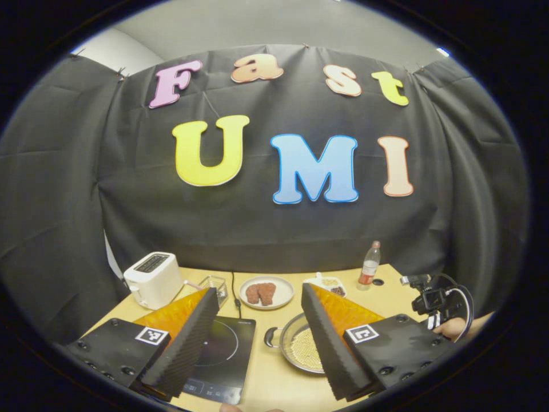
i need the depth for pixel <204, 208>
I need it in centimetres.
78.2 cm.
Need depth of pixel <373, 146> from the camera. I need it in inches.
29.7 in.
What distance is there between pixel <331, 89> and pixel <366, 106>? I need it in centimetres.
20.6 cm.
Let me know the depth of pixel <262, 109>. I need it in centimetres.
73.9 cm.
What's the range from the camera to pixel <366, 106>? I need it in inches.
28.5 in.
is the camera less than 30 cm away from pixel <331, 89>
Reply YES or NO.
NO.
